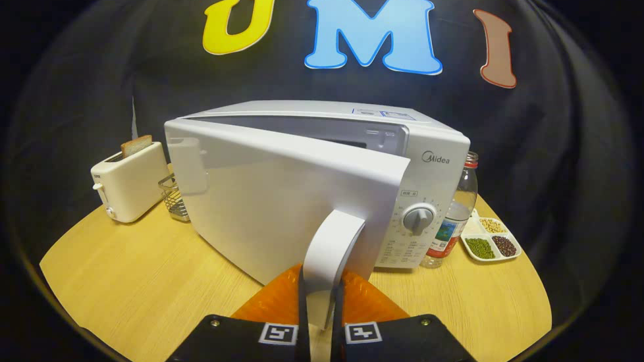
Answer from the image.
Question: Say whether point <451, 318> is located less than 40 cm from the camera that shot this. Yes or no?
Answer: yes

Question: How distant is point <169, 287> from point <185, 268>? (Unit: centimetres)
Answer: Approximately 5.3 cm.

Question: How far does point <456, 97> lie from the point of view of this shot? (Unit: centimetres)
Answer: 42.1 cm from the camera.

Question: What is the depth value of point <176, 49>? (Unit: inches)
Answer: 19.7 in.

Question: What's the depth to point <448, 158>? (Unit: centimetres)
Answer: Point <448, 158> sits about 18.3 cm away.

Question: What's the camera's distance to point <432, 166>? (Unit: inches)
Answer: 7.5 in, roughly.

